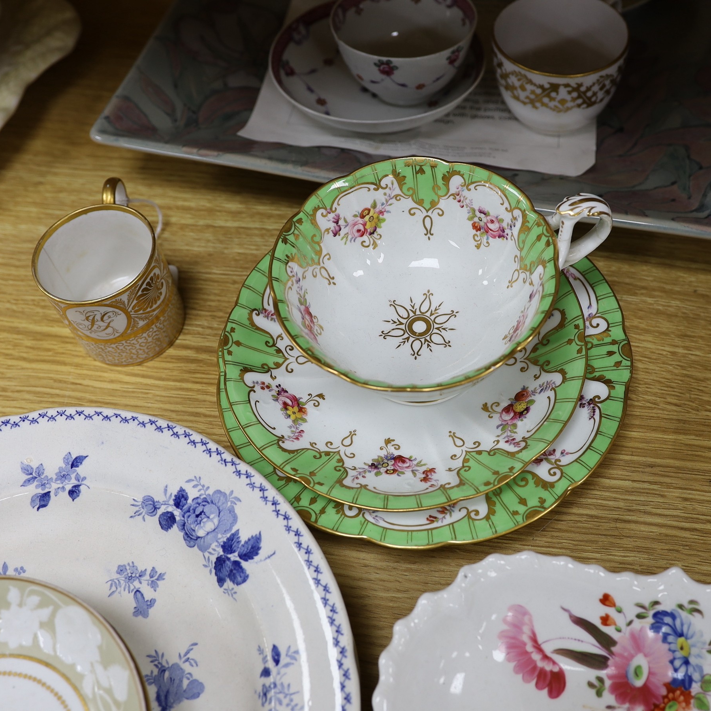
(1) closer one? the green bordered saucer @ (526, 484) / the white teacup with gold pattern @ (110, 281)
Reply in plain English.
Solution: The nearer one is the green bordered saucer.
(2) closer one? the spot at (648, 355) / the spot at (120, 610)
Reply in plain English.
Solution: The nearer one is the spot at (120, 610).
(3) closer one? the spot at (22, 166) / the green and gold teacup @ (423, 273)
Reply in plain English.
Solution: The nearer one is the green and gold teacup @ (423, 273).
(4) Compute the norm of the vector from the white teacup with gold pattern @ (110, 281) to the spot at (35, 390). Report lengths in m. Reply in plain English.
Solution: I get 0.054 m.
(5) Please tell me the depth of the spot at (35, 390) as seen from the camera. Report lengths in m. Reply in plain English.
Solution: It's about 0.369 m away.
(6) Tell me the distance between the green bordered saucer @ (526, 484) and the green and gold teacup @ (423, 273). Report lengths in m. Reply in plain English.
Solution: That's roughly 0.097 m.
